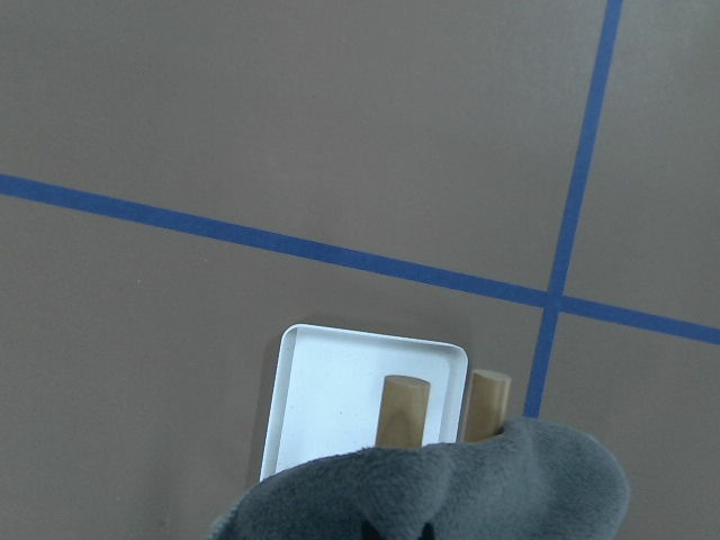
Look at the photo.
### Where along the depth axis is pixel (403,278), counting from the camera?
0.297 m

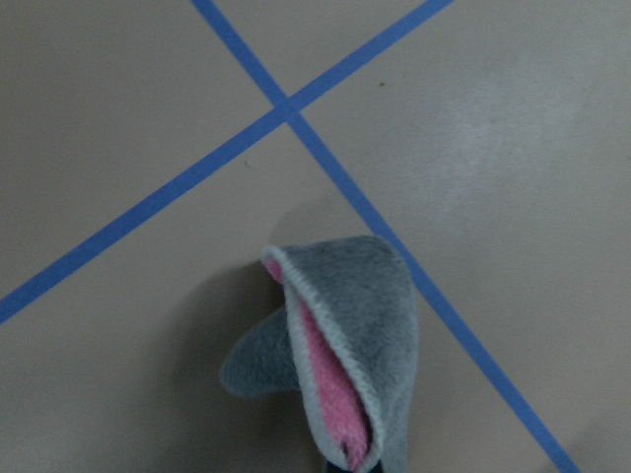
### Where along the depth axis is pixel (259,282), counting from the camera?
0.252 m

